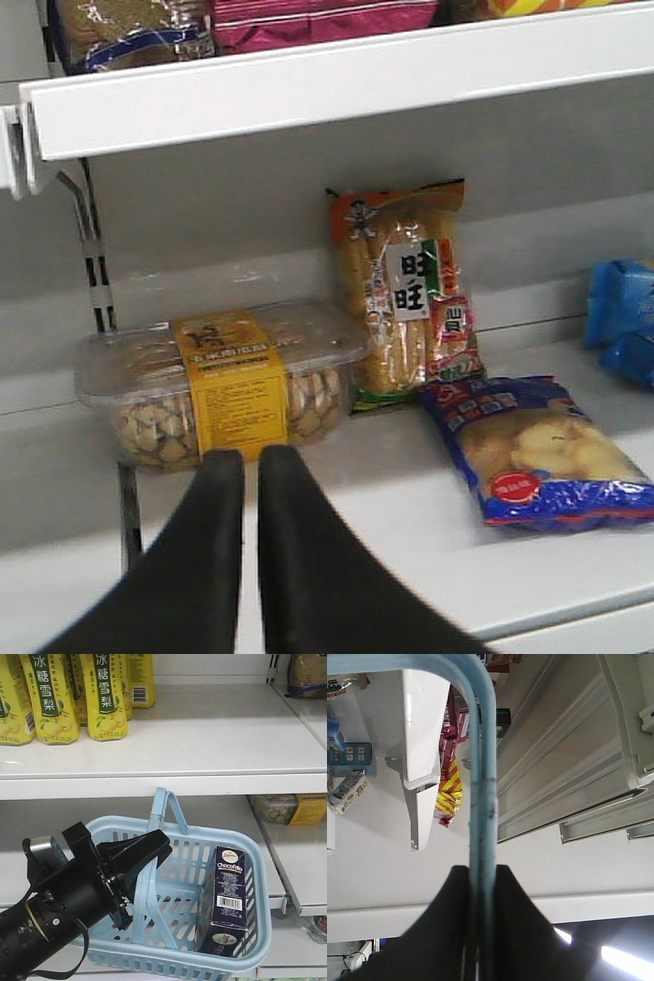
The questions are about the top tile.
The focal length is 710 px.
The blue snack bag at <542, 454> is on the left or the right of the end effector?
right
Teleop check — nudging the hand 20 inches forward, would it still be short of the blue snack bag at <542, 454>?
No
